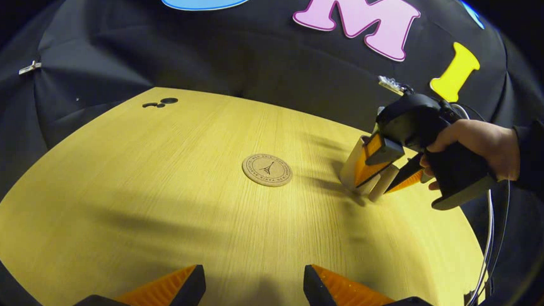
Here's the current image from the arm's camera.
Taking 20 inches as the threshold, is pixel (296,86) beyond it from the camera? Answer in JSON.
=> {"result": true}
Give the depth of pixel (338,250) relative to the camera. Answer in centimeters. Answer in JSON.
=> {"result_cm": 24.0}
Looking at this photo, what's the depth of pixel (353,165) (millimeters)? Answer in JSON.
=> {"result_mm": 355}
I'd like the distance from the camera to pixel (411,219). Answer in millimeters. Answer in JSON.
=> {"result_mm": 333}
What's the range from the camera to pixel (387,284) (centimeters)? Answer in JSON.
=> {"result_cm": 20.2}
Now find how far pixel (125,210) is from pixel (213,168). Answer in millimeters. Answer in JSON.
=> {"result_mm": 161}
